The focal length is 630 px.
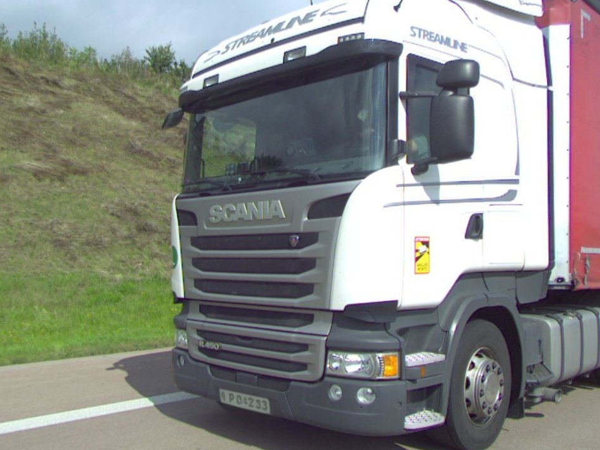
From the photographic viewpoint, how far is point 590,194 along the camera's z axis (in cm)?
656

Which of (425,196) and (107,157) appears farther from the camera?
(107,157)

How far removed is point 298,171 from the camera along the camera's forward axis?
16.6ft

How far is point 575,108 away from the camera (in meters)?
6.44

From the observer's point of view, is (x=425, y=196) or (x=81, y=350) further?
(x=81, y=350)

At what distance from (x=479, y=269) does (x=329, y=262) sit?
113 centimetres

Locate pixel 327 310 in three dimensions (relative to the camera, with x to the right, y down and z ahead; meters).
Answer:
(0.19, 0.63, 4.85)

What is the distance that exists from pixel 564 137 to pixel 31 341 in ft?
27.1

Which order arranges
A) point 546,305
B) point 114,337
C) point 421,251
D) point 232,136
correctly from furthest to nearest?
point 114,337 → point 546,305 → point 232,136 → point 421,251

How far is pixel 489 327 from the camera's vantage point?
5.13 meters

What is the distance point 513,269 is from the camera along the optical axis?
221 inches

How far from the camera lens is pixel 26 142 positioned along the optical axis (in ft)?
60.4

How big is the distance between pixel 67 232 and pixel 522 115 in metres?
12.3

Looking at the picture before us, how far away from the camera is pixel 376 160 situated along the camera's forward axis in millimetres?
4620

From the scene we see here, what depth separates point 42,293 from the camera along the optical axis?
41.9 feet

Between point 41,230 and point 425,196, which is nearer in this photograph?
point 425,196

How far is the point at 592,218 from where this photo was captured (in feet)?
21.7

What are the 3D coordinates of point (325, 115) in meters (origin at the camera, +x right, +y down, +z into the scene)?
(0.26, -1.15, 7.06)

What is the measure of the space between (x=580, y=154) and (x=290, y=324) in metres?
3.30

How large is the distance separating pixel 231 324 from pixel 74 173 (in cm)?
1440

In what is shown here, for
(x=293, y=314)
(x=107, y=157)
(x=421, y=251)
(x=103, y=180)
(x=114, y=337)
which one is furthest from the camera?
(x=107, y=157)

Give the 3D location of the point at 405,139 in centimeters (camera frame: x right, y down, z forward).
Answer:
(72, -57, 457)

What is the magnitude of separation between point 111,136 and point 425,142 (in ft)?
63.6
